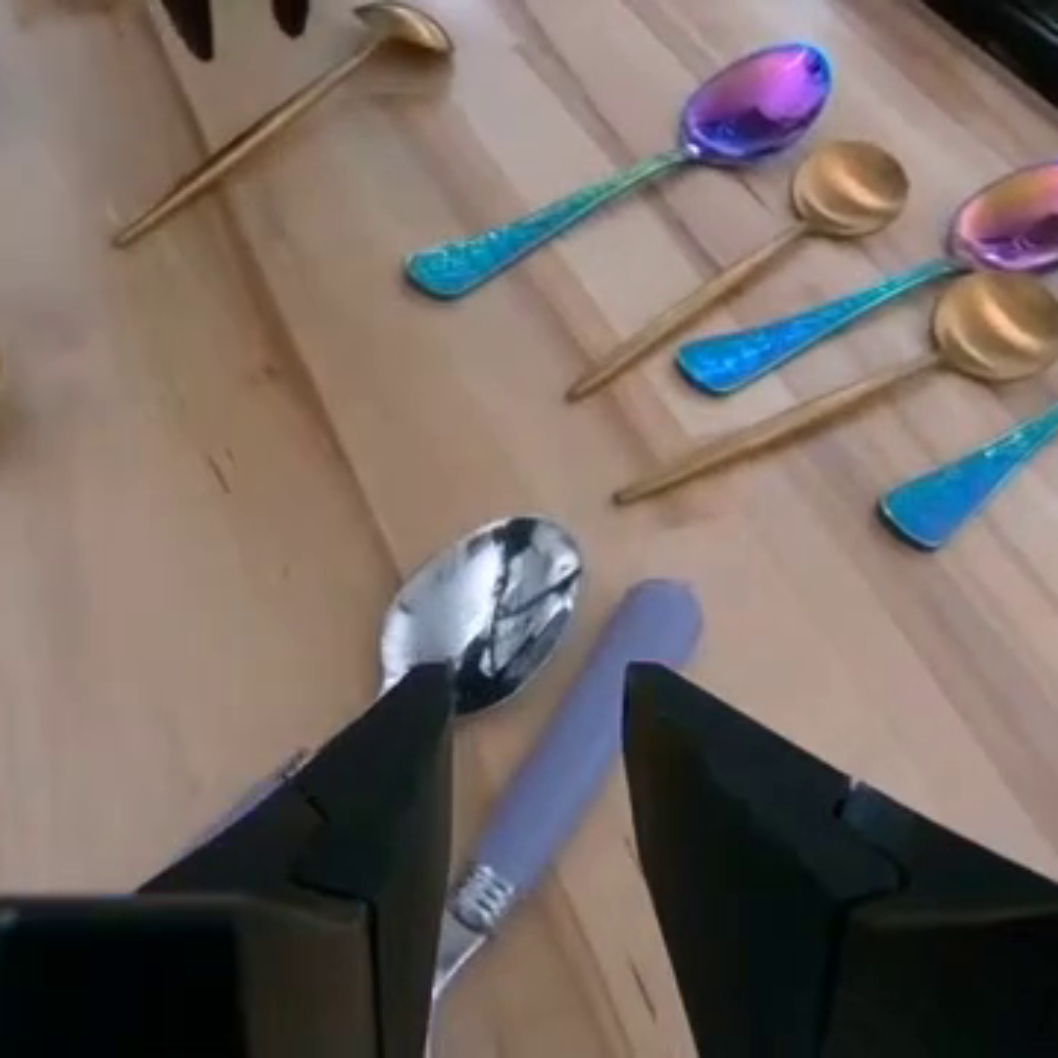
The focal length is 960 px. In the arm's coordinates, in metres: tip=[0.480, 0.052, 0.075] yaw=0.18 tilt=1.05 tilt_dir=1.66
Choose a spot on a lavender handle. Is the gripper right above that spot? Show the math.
Lavender handle: at (589, 733)
Spot straight below the gripper: (447, 924)
Gap right in the picture ~ 0.028 m
Gap up in the picture ~ 0.038 m
Picture right, in the arm's axes = (cos(yaw), sin(yaw)) = (cos(0.18), sin(0.18)) = (0.984, 0.179)
Picture up, in the arm's axes = (-sin(yaw), cos(yaw)) = (-0.179, 0.984)
Move = gap right * picture right + gap up * picture up = 0.028 * (0.984, 0.179) + 0.038 * (-0.179, 0.984) = (0.021, 0.042) m
Target = tip + move = (0.480, 0.052) + (0.021, 0.042) = (0.501, 0.094) m
Length of the move = sqrt(0.021**2 + 0.042**2) = 0.047 m
Lined up (within 0.02 m)? 0.047 >= 0.02, so no
